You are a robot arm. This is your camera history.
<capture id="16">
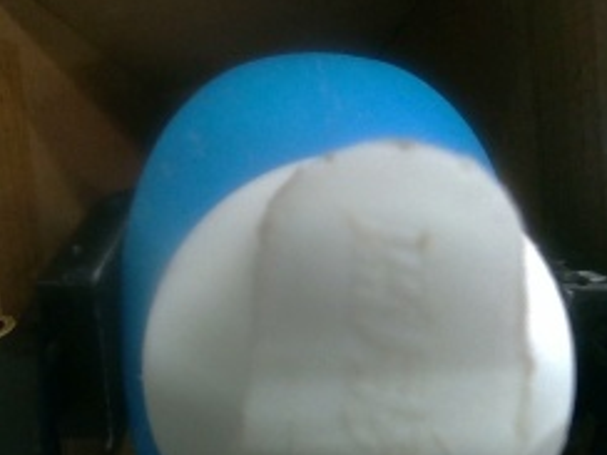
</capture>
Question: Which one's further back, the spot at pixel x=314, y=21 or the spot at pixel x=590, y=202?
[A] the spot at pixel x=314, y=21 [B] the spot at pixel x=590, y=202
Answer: A

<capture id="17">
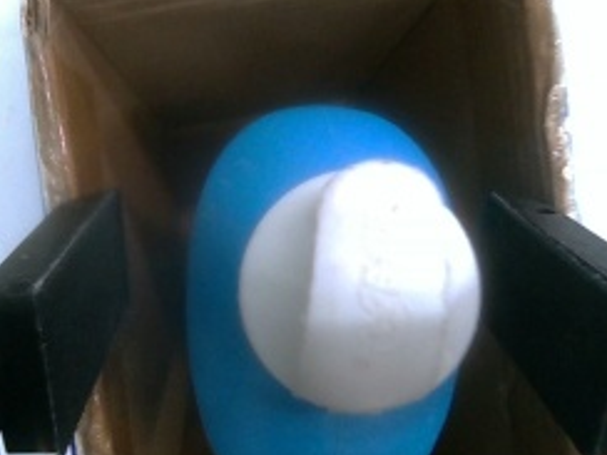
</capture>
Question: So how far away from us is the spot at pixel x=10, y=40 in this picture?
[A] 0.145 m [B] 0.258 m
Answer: B

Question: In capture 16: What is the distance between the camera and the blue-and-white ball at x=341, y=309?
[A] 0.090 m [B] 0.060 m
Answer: B

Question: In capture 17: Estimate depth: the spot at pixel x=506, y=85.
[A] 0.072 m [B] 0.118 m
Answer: B

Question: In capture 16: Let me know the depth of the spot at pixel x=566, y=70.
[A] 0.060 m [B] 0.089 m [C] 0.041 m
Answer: B

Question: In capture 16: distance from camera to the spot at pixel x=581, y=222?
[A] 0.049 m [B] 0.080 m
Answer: B

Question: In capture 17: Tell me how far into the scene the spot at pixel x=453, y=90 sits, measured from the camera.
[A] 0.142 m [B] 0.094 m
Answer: A

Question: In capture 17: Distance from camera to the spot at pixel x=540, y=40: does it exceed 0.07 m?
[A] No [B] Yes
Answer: B

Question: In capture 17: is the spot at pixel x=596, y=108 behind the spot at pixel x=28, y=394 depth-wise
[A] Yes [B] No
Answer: A

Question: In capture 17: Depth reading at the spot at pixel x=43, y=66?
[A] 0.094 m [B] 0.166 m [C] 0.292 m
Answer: A

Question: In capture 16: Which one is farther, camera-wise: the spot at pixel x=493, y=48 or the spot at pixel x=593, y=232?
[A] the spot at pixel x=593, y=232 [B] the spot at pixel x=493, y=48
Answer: B

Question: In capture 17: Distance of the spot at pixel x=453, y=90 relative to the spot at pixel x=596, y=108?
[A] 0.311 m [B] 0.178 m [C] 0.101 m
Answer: B

